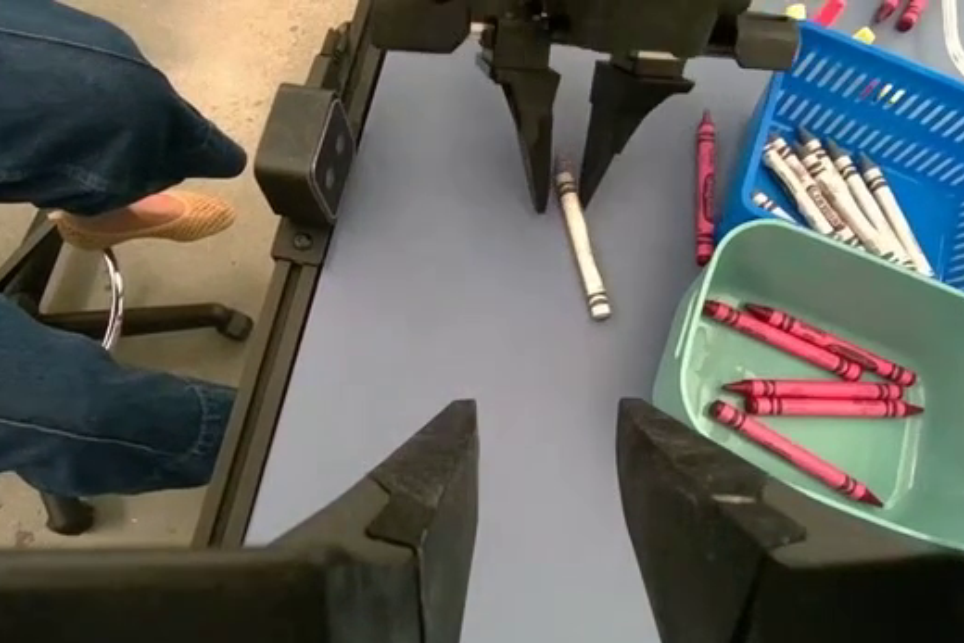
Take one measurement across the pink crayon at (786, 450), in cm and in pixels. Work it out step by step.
Real span ~ 9.3 cm
Endpoints: (710, 405), (881, 505)
Apparent span = sqrt((881 - 710)**2 + (505 - 405)**2) = 198 px
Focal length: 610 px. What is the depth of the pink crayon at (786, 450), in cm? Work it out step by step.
Depth = focal length * real span / apparent span = 610 * 9.3 / 198 = 28.7 cm
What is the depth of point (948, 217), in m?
0.332
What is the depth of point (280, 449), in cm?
27.0
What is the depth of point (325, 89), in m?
0.274
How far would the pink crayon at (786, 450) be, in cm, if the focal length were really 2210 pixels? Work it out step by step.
Depth = focal length * real span / apparent span = 2210 * 9.3 / 198 = 103.8 cm
